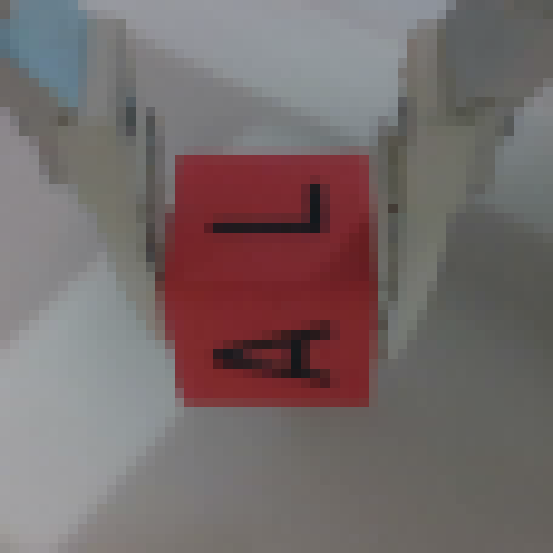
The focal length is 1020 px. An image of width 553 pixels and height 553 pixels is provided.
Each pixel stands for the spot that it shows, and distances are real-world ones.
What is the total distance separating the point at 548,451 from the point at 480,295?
4.6 centimetres

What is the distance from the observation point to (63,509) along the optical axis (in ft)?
0.75

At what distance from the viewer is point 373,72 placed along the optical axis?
31.2 centimetres

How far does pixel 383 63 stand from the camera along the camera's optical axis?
1.033ft

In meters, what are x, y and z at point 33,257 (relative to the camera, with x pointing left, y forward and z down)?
(0.065, 0.277, -0.005)

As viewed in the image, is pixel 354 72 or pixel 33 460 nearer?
pixel 33 460

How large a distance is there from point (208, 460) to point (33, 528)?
0.134 feet

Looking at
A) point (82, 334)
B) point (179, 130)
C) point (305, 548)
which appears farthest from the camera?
point (179, 130)

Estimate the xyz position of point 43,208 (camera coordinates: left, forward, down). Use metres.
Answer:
(0.065, 0.288, -0.019)

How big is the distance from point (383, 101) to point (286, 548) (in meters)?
0.14

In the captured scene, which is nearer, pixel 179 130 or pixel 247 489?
pixel 247 489

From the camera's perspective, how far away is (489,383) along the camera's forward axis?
0.24 meters

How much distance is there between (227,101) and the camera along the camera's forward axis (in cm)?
30.9

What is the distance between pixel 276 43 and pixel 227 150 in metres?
0.05

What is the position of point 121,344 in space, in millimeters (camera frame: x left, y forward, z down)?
(39, 256, 17)

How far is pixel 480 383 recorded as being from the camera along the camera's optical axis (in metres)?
0.24

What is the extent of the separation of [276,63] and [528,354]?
129mm

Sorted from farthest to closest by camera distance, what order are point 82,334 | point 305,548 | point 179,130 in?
point 179,130, point 82,334, point 305,548

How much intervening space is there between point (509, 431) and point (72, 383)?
105mm

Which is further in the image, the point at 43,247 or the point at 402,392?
the point at 43,247

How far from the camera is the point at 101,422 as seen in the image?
24.2cm

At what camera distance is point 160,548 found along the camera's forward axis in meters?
0.22

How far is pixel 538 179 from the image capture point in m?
0.28
